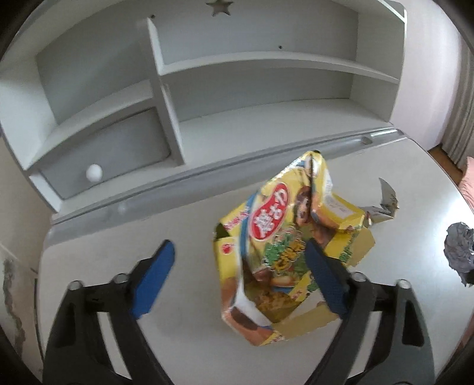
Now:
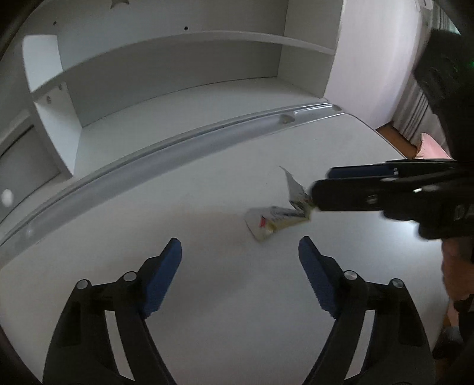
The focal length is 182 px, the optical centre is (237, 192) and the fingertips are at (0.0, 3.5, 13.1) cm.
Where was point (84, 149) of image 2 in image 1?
[191, 142]
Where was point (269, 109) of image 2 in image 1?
[351, 130]
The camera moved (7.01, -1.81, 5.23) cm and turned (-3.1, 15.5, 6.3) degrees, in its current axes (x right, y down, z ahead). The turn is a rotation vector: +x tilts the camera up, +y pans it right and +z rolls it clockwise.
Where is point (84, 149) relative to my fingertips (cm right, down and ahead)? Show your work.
Same point in image 1: (191, 142)
Lens distortion: too large to triangulate
Estimated depth ≈ 19.1 cm
Right of the camera ≈ -22.5 cm
Down from the camera ≈ -6.3 cm
Offset = (right, down, depth) − fingertips = (-22.5, -6.3, 19.1) − (0.0, 3.5, 13.1) = (-22.5, -9.8, 6.0) cm
Would closing now pinch that exact spot? no
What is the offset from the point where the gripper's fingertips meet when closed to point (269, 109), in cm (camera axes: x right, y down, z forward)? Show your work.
Same point in image 1: (351, 130)
Lens distortion: too large to triangulate
Estimated depth ≈ 27.6 cm
Right of the camera ≈ 5.3 cm
Down from the camera ≈ -13.7 cm
Offset = (right, down, depth) − fingertips = (5.3, -13.7, 27.6) − (0.0, 3.5, 13.1) = (5.3, -17.2, 14.5) cm
Would closing now pinch that exact spot? no
